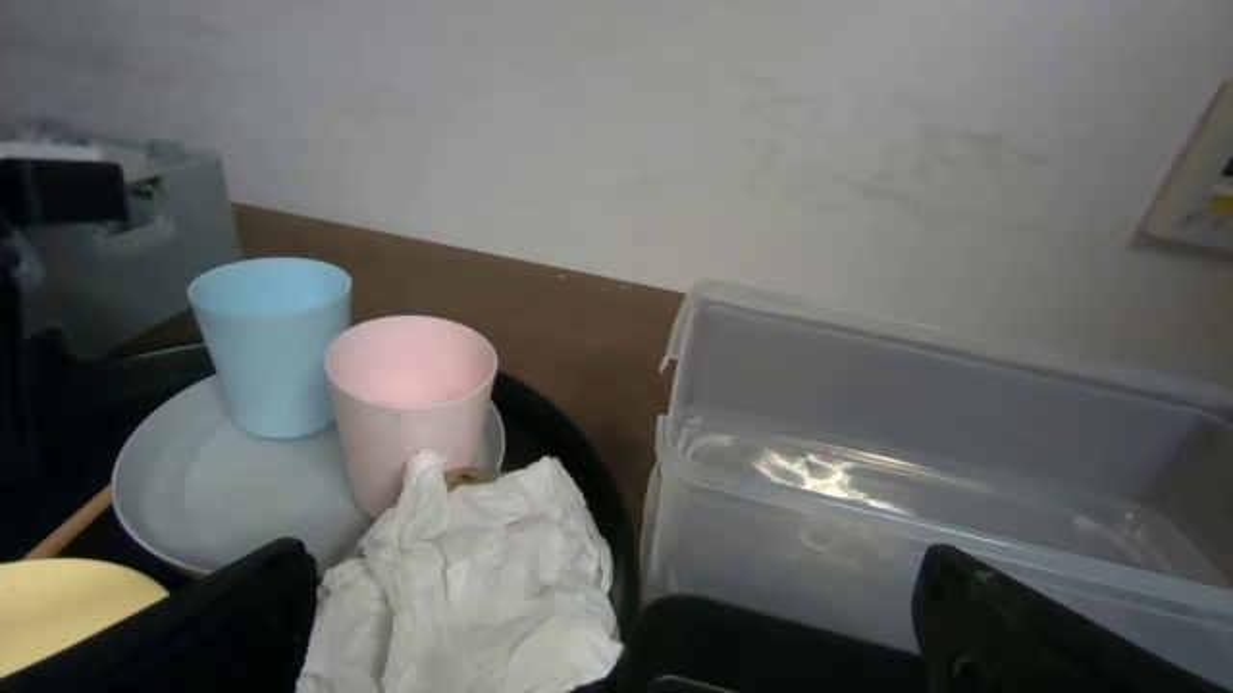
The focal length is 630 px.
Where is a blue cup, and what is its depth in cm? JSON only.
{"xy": [259, 347], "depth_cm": 30.8}
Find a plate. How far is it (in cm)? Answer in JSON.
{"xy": [220, 489], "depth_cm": 31.6}
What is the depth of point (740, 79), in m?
0.531
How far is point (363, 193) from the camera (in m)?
0.644
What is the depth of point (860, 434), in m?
0.405
